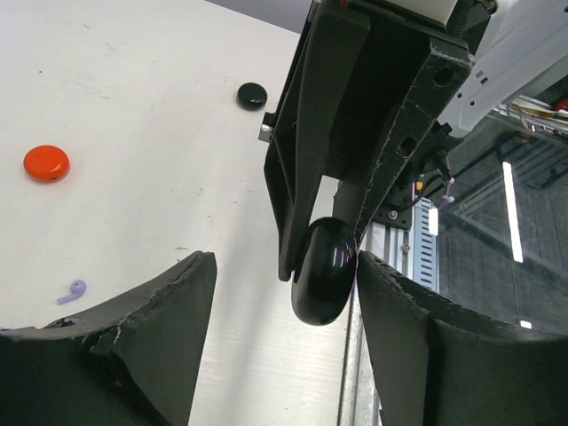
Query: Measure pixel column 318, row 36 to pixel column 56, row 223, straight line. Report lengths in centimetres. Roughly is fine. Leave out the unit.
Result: 41
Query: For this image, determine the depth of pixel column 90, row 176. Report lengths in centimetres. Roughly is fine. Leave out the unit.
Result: 46
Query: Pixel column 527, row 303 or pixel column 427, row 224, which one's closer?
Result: pixel column 427, row 224
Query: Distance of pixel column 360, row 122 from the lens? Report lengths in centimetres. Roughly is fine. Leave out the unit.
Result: 18
